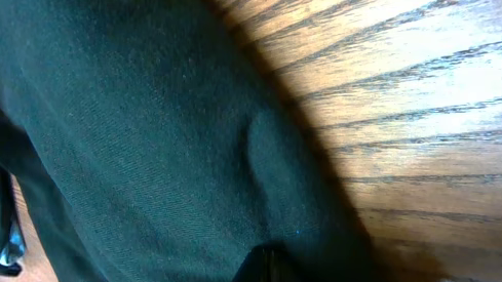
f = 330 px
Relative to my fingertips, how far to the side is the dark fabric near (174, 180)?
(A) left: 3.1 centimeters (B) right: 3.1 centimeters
(A)
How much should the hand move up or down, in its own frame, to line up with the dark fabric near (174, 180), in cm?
Up: 1.4 centimeters
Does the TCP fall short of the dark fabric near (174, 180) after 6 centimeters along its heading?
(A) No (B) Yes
(A)
